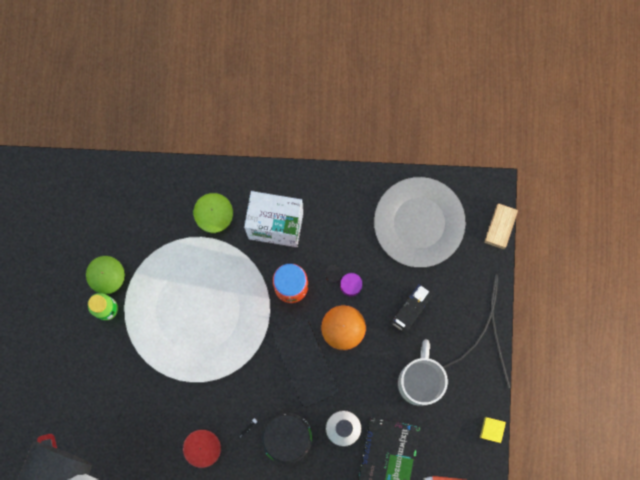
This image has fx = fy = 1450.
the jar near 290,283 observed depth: 8.4 feet
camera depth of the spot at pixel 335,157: 11.2 feet
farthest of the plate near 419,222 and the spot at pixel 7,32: The spot at pixel 7,32
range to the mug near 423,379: 8.8 feet
